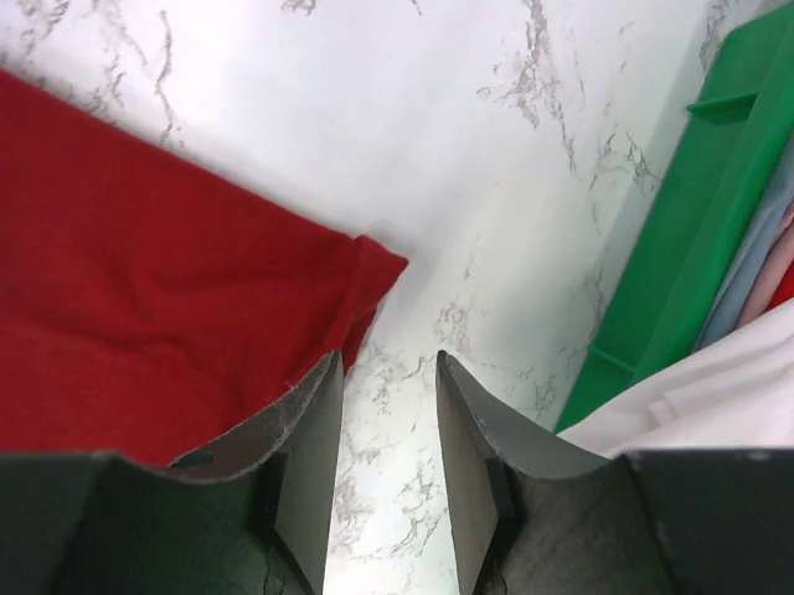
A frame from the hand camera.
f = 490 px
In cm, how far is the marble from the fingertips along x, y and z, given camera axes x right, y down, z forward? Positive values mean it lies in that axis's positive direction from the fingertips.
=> (4.6, -9.5, 7.3)
